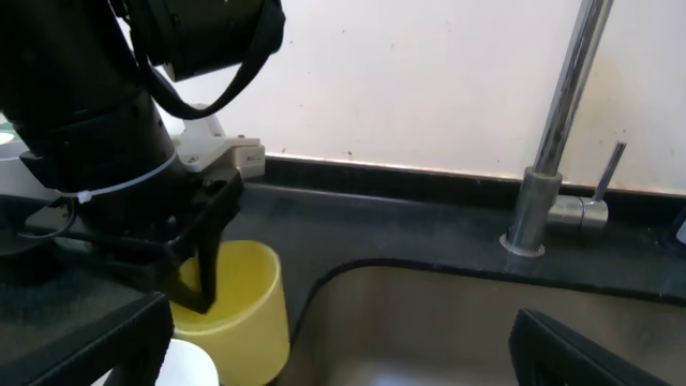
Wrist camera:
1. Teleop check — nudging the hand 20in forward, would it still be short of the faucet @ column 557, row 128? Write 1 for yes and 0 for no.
0
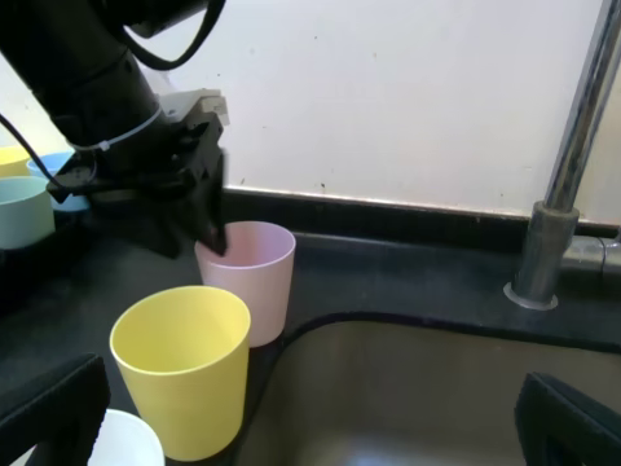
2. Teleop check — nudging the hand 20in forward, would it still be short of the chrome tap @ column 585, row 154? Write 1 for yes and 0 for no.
0
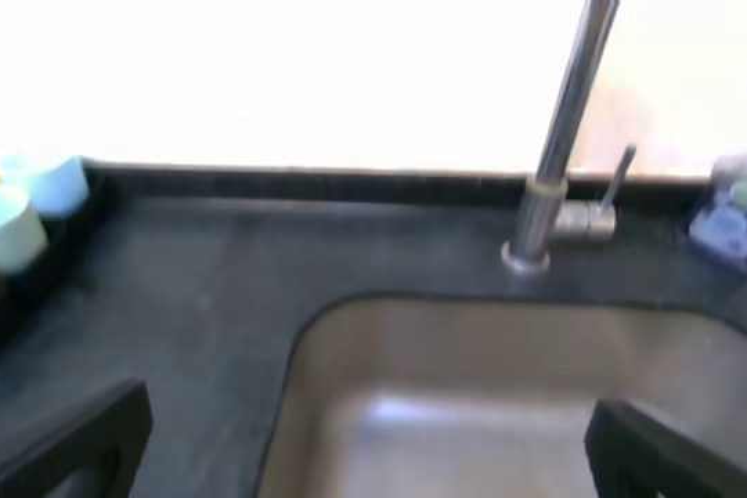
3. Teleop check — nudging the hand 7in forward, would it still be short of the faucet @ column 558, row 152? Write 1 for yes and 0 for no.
1
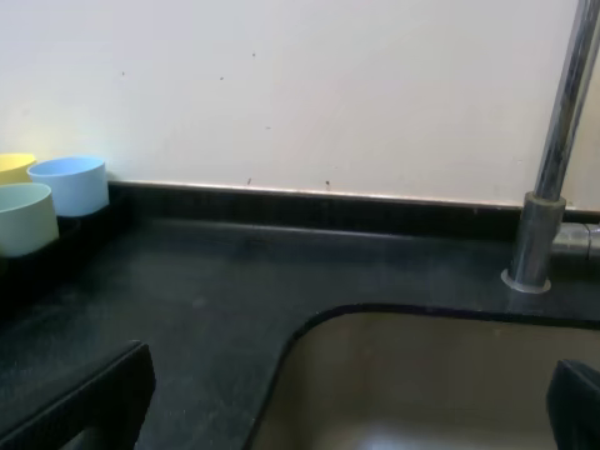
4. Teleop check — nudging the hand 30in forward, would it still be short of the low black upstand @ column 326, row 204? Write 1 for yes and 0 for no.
0
